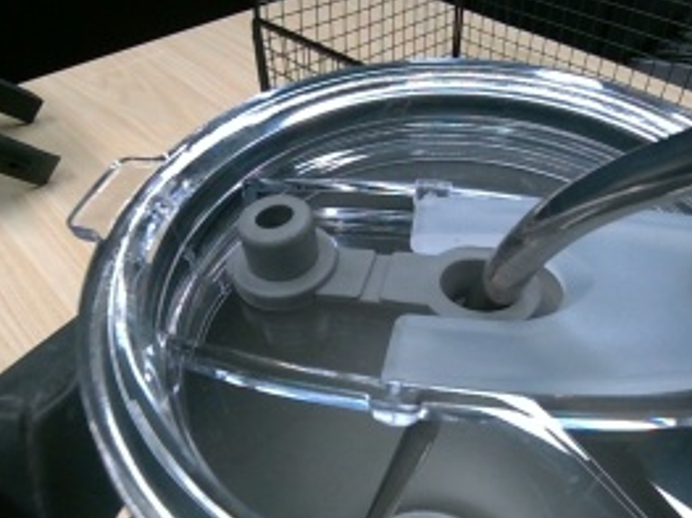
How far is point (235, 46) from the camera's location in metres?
0.57

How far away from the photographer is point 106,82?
0.53 m

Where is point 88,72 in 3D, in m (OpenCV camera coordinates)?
(-0.233, -0.170, 0.544)

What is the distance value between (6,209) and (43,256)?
0.07 m

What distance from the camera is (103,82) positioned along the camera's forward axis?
0.53 m

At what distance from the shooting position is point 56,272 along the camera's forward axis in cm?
34.9

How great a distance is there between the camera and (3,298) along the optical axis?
1.101 feet

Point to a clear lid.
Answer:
[482,353]

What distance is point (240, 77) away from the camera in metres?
0.52

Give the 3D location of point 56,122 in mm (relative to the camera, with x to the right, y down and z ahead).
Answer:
(-231, -110, 481)

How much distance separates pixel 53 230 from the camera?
0.38 meters

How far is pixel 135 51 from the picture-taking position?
0.57 meters
